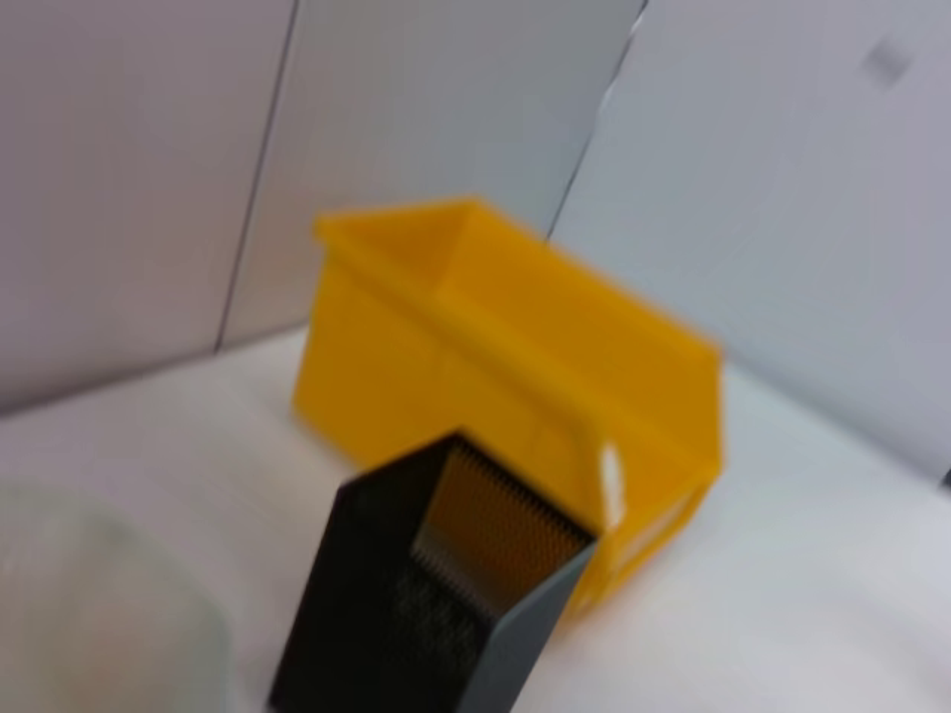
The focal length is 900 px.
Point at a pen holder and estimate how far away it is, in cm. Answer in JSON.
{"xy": [431, 596], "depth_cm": 29.1}
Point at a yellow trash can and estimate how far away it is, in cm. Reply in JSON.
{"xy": [504, 373], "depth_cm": 41.6}
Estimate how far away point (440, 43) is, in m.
0.567
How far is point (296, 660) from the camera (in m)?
0.335
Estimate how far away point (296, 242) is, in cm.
55.6
